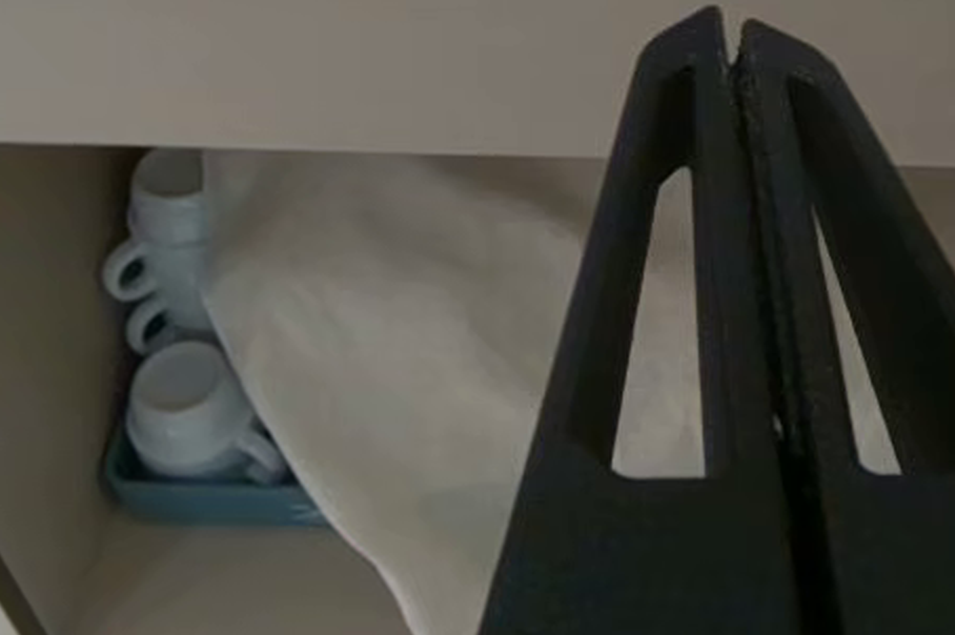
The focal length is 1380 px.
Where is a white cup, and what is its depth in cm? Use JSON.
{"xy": [196, 434], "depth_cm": 75.4}
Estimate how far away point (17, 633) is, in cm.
68.3
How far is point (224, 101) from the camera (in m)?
0.446
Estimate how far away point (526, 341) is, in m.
0.702
